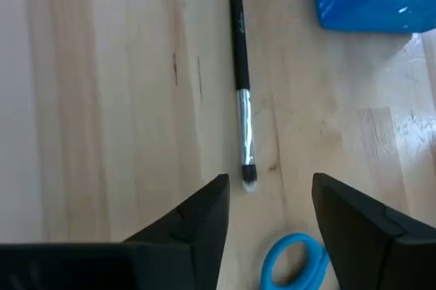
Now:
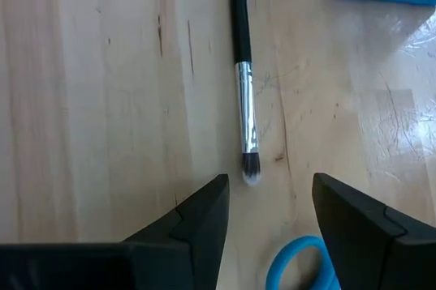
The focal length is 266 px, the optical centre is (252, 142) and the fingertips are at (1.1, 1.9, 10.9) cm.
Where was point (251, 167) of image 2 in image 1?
[249, 176]
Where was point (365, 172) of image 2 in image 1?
[347, 179]
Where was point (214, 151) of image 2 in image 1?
[219, 162]
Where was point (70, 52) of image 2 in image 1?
[103, 83]
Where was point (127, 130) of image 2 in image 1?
[149, 146]
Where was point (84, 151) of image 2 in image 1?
[115, 161]
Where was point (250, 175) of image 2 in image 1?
[248, 183]
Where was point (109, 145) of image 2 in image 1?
[134, 158]
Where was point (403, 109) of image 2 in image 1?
[381, 125]
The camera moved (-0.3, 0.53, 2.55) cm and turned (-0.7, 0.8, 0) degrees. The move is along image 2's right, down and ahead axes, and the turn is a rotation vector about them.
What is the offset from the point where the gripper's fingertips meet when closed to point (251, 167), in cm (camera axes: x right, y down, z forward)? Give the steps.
Same point in image 1: (249, 176)
Lens distortion: small
Corrected for the turn = (249, 176) rotated by (0.7, -0.8, 0) degrees = (245, 173)
Parallax in x = 245 − 251 = -6 px, too small to triangulate
Depth ≈ 11.6 cm
Right of the camera = (x − centre x) × depth ÷ focal length = (251 − 252) × 11.6 ÷ 266 = 0.0 cm
Down from the camera = (y − centre y) × depth ÷ focal length = (167 − 142) × 11.6 ÷ 266 = 1.1 cm
Offset = (right, down, depth) − fingertips = (0.0, 1.1, 11.6) − (1.1, 1.9, 10.9) = (-1.1, -0.8, 0.7) cm
Is that point where the fingertips would close? maybe
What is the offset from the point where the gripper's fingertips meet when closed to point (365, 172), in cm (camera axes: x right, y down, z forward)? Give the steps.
Same point in image 1: (347, 179)
Lens distortion: small
Corrected for the turn = (347, 179) rotated by (0.7, -0.8, 0) degrees = (343, 176)
Parallax in x = 343 − 365 = -22 px
Pixels from centre = 343 − 252 = 91 px
Depth = (focal length × move right − pixels from centre × move ahead) ÷ parallax = (266 × (-0.3) − 91 × 2.55) ÷ (-22) = (-79.8 − 232.05) ÷ (-22) = -311.85 ÷ (-22) = 14.2 cm
Right of the camera = (x − centre x) × depth ÷ focal length = (365 − 252) × 14.2 ÷ 266 = 6.0 cm
Down from the camera = (y − centre y) × depth ÷ focal length = (172 − 142) × 14.2 ÷ 266 = 1.6 cm
Offset = (right, down, depth) − fingertips = (6.0, 1.6, 14.2) − (1.1, 1.9, 10.9) = (4.9, -0.3, 3.3) cm
Is that point where the fingertips would close? no
